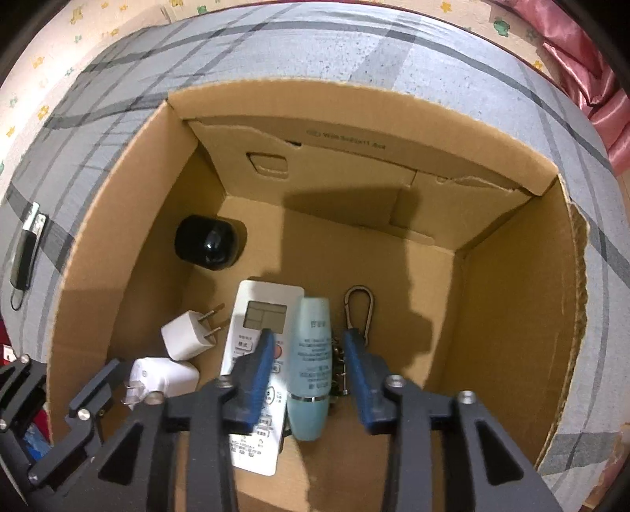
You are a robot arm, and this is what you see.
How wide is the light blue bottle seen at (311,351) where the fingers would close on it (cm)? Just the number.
2.4

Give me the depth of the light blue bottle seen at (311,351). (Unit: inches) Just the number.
5.0

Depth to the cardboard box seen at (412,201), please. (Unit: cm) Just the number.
13.2

